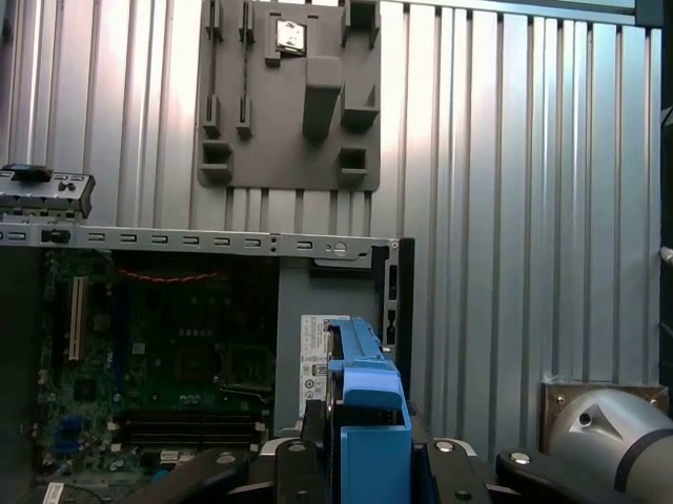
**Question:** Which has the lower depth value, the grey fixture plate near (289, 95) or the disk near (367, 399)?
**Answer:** the disk

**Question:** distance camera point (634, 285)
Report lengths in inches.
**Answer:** 20 inches

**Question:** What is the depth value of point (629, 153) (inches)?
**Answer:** 21 inches

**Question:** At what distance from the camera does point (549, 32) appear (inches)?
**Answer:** 21 inches

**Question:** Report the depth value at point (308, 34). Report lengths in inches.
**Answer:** 19 inches

